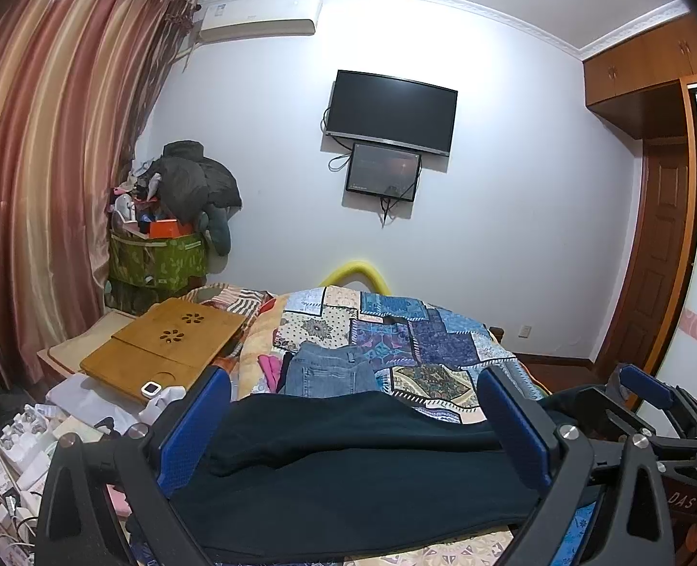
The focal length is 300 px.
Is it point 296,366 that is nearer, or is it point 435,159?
point 296,366

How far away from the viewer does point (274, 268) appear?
186.6 cm

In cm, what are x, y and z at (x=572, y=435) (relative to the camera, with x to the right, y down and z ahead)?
(6.6, 4.5, 6.0)

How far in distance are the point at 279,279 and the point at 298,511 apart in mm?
1694

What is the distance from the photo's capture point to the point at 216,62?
1.484m

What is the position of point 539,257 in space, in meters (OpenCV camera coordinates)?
(1.306, -0.179, 1.719)

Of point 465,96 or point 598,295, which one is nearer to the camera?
point 465,96

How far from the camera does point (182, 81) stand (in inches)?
59.94

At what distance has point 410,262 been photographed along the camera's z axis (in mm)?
1796

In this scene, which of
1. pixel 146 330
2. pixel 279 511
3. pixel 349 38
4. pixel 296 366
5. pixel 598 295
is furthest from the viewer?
pixel 598 295

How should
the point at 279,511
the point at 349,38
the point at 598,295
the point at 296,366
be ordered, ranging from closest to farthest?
the point at 279,511 → the point at 296,366 → the point at 349,38 → the point at 598,295

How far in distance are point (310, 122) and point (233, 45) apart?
899 mm

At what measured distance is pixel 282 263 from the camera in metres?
1.853

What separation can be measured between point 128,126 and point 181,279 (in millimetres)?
1147

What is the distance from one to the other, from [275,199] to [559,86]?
86.16 inches

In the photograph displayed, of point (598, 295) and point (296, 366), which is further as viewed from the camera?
point (598, 295)

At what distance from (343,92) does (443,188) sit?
83.6 cm

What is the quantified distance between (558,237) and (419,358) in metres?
1.595

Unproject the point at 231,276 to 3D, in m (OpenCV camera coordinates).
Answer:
(-0.790, -0.045, 1.902)

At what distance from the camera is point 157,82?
138.0cm

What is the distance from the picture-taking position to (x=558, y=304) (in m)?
1.797

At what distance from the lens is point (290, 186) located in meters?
1.719

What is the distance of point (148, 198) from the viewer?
1498 millimetres
